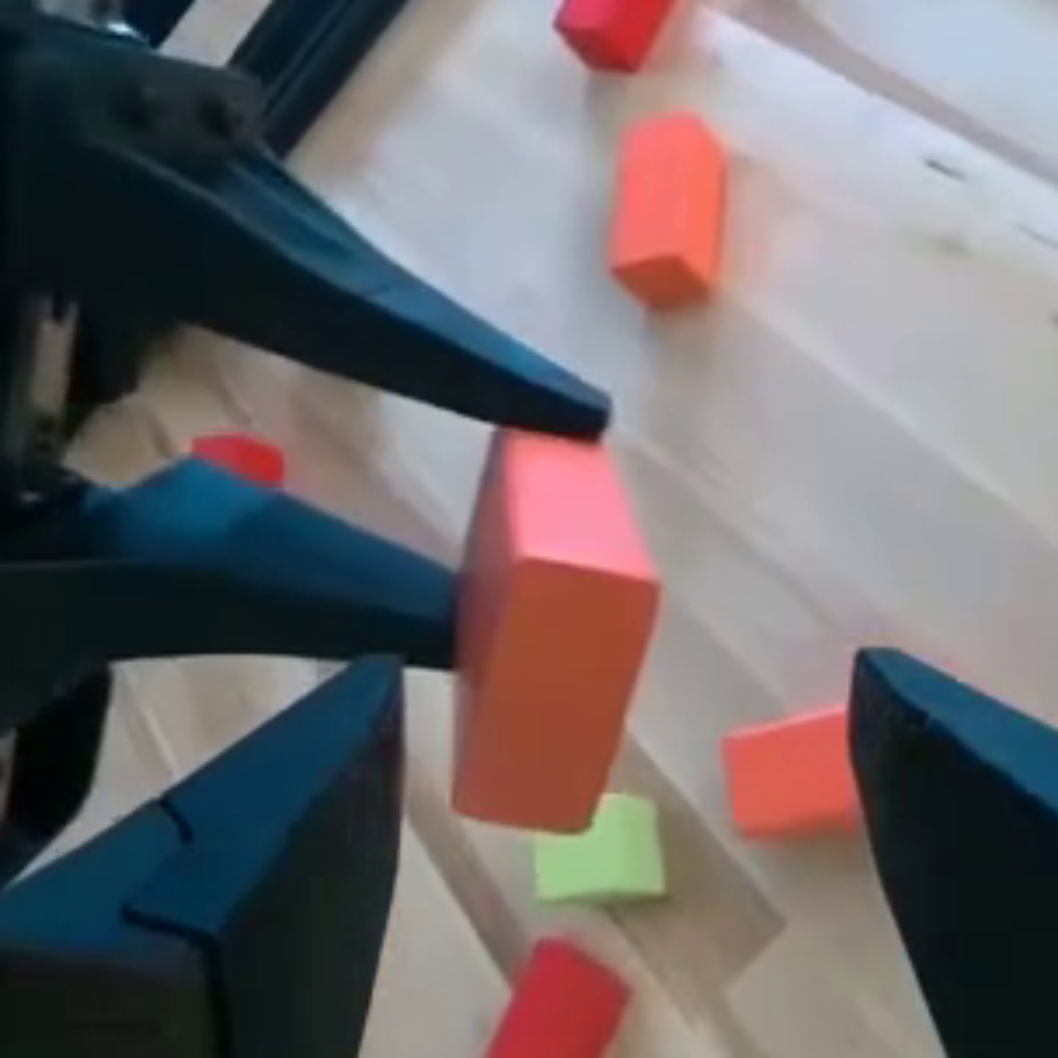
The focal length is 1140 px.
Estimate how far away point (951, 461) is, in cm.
35.2
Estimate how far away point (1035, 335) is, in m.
0.349
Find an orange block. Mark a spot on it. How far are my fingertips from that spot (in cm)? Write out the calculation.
Where the fingertips would meet: pixel (645, 698), depth ≈ 10.9 cm
Orange block: pixel (669, 203), depth ≈ 40.8 cm
Ahead = object depth − fingertip depth = 40.8 − 10.9 = 29.9 cm
Right of the fingertips ≈ 3.8 cm
Down from the fingertips ≈ -12.7 cm
Distance = √(ahead² + right² + down²) = √(29.9² + 3.8² + (-12.7)²) = 32.7 cm
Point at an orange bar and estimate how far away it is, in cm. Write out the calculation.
Pixel: (784, 760)
Opposite edges: (782, 722), (799, 832)
Size in the image = √((799 − 782)² + (832 − 722)²) = 111 px
Actual size ≈ 3.0 cm
Depth = focal length × actual size ÷ size in the image = 1140 × 3.0 ÷ 111 = 30.8 cm
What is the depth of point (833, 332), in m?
0.389
